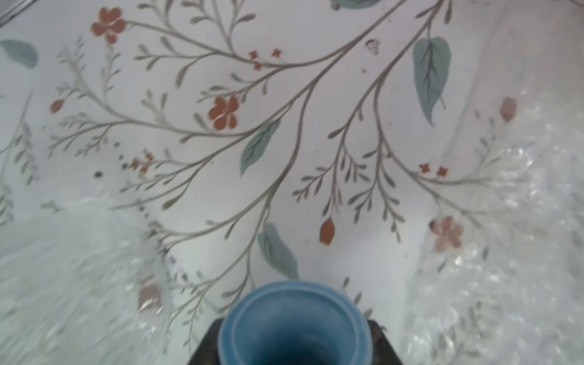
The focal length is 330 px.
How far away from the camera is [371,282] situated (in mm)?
140

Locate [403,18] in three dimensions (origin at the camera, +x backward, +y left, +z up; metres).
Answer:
(-0.130, -0.046, 0.064)

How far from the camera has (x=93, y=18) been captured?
0.535ft

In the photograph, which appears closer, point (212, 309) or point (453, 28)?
point (453, 28)

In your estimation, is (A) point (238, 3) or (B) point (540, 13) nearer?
(B) point (540, 13)

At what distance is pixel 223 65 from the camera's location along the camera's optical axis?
14.9 centimetres

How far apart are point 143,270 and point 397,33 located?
6.15 inches

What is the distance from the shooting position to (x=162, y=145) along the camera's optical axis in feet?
0.520

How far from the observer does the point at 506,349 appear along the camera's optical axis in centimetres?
13.1

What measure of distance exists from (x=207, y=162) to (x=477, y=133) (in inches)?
4.59

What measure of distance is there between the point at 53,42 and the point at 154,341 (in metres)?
0.154

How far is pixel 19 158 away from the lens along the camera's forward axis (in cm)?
17.9

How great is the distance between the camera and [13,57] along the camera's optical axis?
0.577 ft

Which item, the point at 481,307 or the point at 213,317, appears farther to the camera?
the point at 213,317

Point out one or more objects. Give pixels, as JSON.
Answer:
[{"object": "clear wrap", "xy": [565, 273]}]

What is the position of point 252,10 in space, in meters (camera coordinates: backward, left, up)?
(-0.144, 0.018, 0.074)

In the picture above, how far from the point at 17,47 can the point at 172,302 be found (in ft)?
0.507

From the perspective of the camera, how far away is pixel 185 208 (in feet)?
0.518
